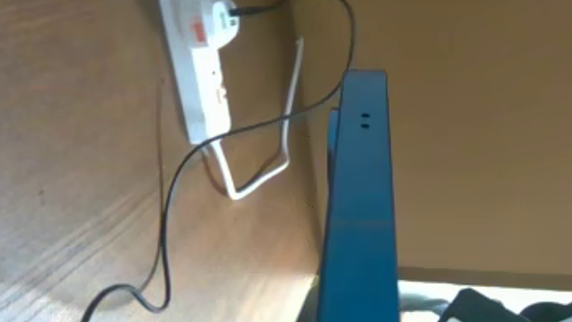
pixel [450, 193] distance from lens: 94.6 centimeters
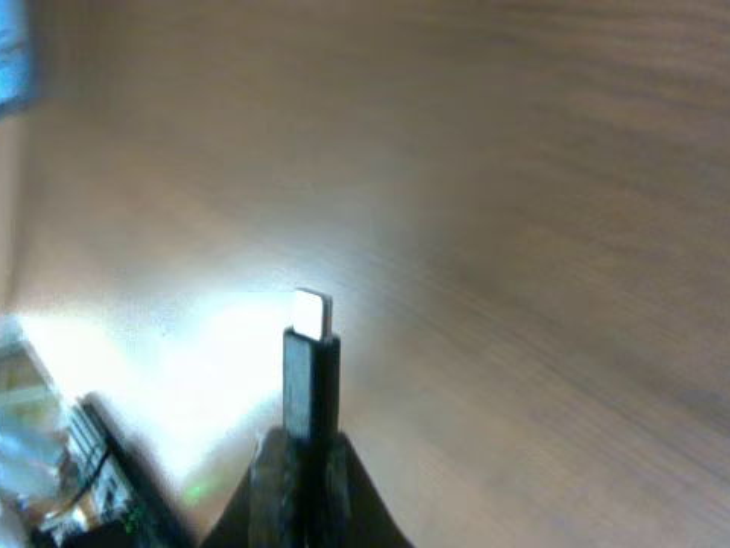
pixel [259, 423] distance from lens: 39.5 centimeters
